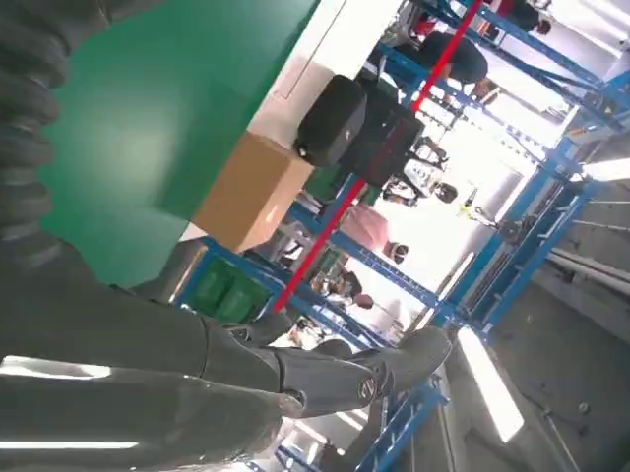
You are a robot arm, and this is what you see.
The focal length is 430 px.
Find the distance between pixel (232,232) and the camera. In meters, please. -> 0.827 m.
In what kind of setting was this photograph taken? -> It was taken in an indoor workshop or industrial workspace.
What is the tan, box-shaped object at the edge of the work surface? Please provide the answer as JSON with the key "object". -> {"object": "cardboard box"}
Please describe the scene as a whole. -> The photograph presents a tilted view of a busy indoor workspace, with dark robotic hardware occupying the left and lower parts of the frame. Several people are visible in the background among blue metal frames, beneath bright strip lights. Various items rest near the edge of a work surface, and a red line crosses the view diagonally.
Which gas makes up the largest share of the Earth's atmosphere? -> Nitrogen makes up the largest share of the Earth's atmosphere.
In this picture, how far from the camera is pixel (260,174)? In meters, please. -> The camera is 0.806 m from pixel (260,174).
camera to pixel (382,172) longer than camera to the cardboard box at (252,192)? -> Yep
